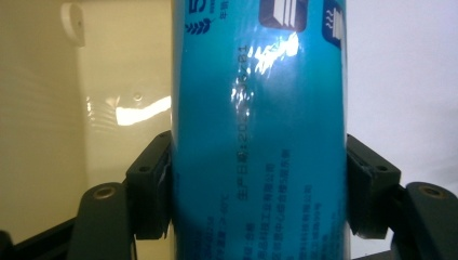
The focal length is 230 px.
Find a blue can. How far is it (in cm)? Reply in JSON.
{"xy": [259, 134], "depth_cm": 6.2}
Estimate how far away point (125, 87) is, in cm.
31.2
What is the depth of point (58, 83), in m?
0.256
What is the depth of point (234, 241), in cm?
6.2
